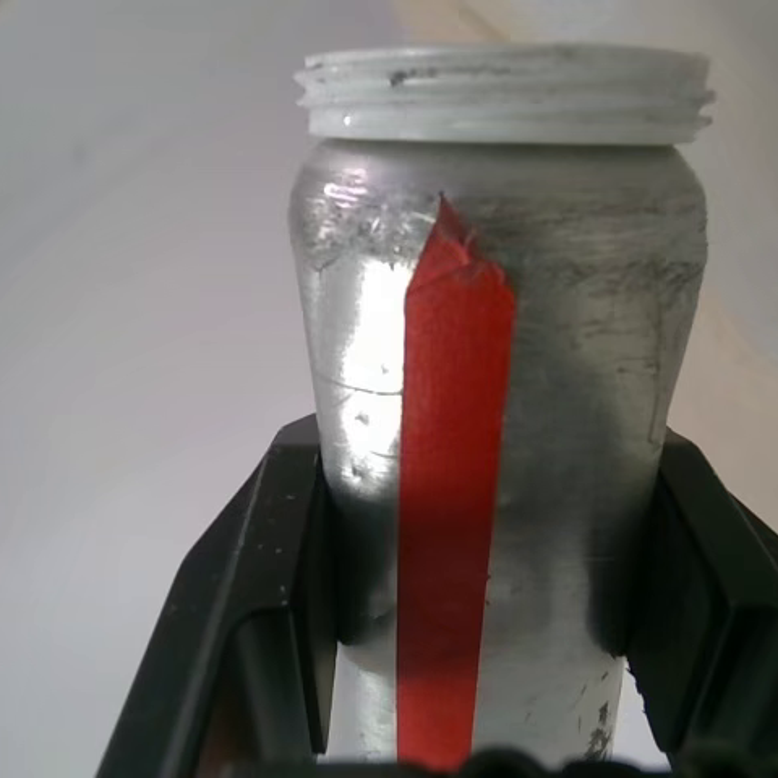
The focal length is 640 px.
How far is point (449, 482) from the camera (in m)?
0.063
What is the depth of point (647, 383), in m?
0.063
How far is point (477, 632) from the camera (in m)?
0.072
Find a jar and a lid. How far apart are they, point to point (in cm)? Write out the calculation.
Jar: at (545, 141), depth ~ 5.6 cm
Lid: at (559, 93), depth ~ 5.5 cm
Gap across the image ~ 0.4 cm
Depth gap = 5.6 - 5.5 = 0.1 cm
Distance = sqrt(gap across the image**2 + depth gap**2) = sqrt(0.4**2 + 0.1**2) = 0.4 cm
